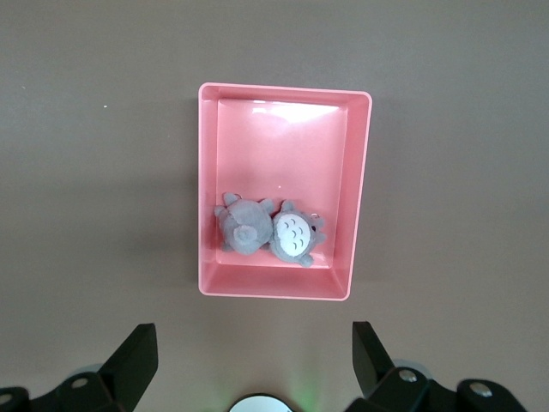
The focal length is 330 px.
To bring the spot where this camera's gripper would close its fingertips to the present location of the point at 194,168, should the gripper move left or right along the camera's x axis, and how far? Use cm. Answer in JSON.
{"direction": "left", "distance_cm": 13.2}

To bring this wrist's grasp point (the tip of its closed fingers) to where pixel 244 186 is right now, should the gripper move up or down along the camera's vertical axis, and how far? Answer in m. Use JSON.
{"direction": "up", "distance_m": 0.096}

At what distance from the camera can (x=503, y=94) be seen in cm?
55.2

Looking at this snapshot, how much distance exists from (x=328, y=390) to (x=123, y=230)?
1.720 feet

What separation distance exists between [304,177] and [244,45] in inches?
9.27

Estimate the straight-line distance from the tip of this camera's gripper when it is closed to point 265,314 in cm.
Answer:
50.6

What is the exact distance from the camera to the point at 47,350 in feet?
2.168

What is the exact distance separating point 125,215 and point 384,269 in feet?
1.602

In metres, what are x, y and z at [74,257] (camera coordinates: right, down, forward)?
(-0.376, 0.093, 0.613)

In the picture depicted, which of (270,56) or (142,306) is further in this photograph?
(142,306)

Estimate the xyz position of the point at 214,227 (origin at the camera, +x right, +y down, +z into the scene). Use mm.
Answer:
(-110, 35, 594)

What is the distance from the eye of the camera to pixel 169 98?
548 mm

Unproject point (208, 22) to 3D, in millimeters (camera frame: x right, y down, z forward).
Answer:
(-108, -292, 521)

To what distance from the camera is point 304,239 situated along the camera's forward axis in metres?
0.540

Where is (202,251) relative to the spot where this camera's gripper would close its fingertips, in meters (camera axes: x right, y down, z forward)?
(-0.106, 0.010, 0.356)

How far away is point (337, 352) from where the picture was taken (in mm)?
669

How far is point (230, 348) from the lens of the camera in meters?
0.664

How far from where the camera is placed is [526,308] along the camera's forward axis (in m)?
0.650

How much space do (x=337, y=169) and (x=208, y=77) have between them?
266 millimetres

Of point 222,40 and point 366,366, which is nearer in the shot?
point 366,366

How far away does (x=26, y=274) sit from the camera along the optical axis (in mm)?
620

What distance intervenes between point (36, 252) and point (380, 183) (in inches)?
25.30

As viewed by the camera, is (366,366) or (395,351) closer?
(366,366)

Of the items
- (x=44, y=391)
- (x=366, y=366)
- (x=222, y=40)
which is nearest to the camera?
(x=366, y=366)

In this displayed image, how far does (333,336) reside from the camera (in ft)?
2.167

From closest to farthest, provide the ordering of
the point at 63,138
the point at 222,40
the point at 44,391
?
the point at 222,40, the point at 63,138, the point at 44,391

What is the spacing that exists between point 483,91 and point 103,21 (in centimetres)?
62.8
